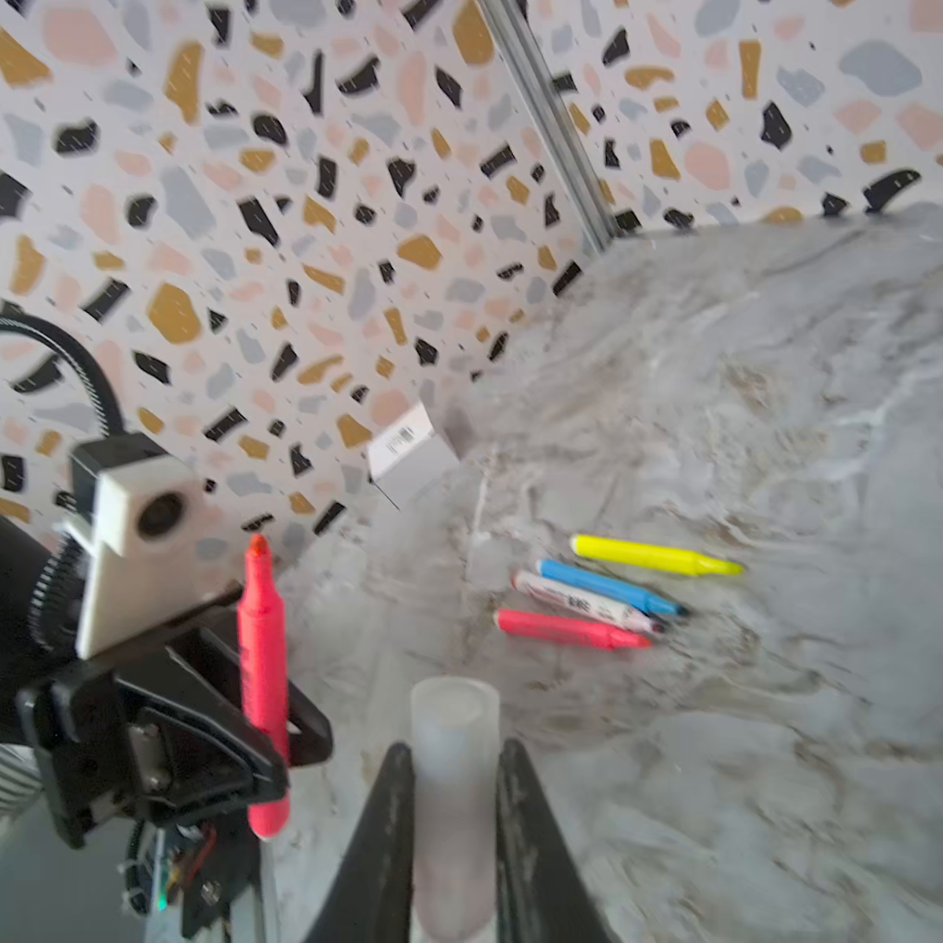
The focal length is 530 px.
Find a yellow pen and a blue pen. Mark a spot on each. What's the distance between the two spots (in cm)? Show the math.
Yellow pen: at (658, 558), depth ≈ 35.8 cm
Blue pen: at (553, 571), depth ≈ 40.1 cm
Gap across the image ≈ 6.5 cm
Depth gap = 40.1 - 35.8 = 4.3 cm
Distance = sqrt(gap across the image^2 + depth gap^2) = sqrt(6.5^2 + 4.3^2) = 7.8 cm
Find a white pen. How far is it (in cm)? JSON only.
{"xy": [595, 607], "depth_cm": 35.7}
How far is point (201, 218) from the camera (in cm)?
62.3
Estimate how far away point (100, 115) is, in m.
0.565
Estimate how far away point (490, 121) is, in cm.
71.1
